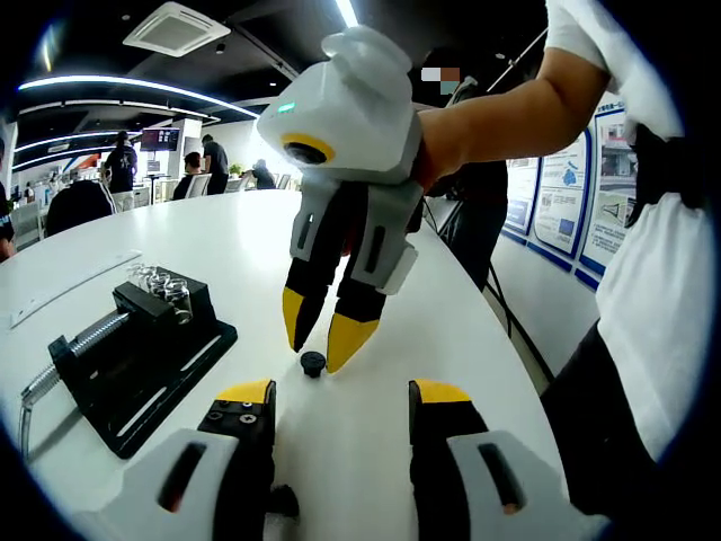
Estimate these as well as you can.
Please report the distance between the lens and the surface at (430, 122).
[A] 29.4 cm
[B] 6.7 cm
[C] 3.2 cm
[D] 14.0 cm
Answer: D
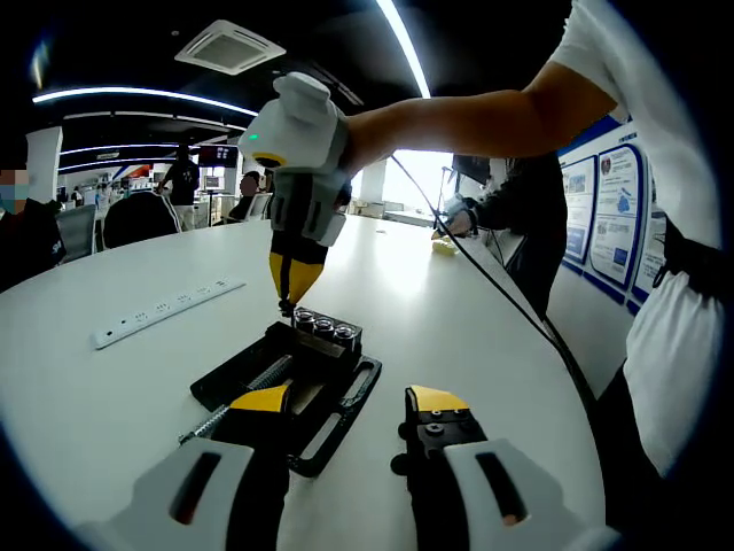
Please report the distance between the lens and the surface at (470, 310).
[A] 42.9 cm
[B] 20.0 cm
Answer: A
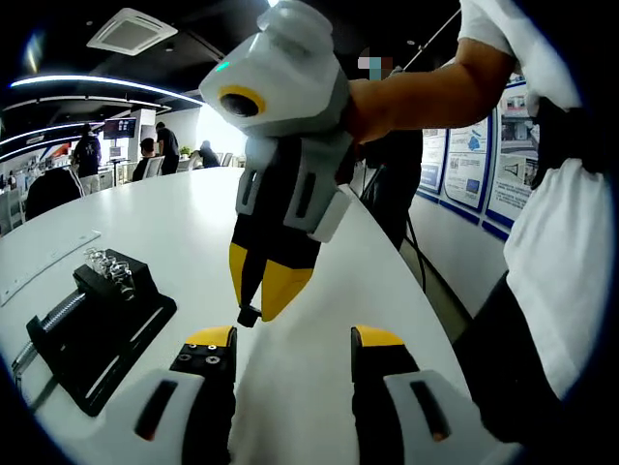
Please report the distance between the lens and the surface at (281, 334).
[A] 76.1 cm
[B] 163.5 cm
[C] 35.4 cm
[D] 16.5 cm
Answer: D
